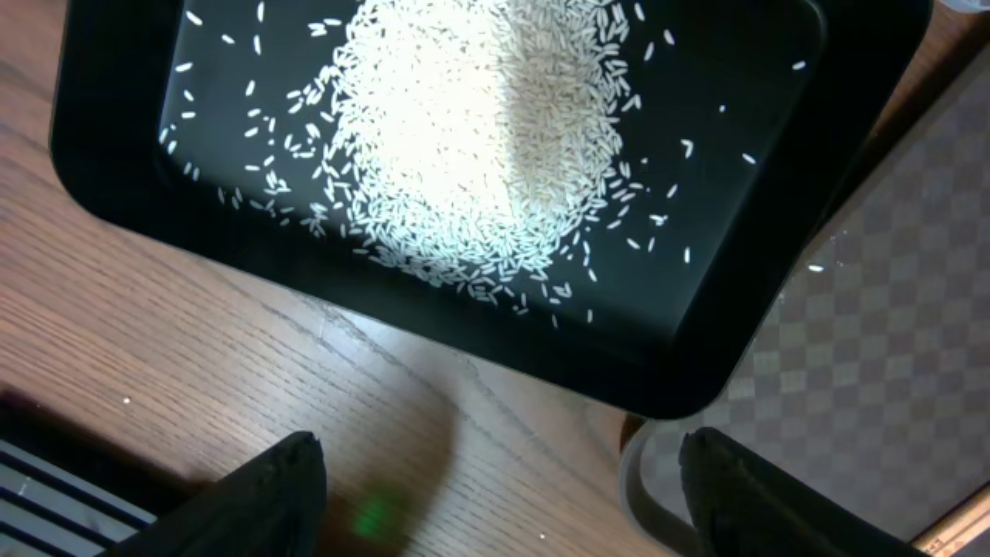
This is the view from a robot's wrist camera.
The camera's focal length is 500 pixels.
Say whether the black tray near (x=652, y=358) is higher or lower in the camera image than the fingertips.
Higher
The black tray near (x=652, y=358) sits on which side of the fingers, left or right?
Right
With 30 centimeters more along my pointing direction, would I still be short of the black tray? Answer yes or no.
No
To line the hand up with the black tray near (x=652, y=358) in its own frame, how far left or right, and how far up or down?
Right 7.3 centimeters, down 6.6 centimeters
